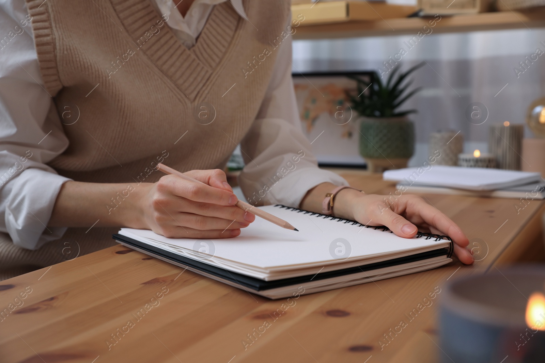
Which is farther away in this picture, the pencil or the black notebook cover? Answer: Farther: the pencil
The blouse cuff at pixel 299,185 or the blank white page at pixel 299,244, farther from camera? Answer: I'd go with the blouse cuff.
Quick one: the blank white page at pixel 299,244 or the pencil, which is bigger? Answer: The blank white page is the bigger object.
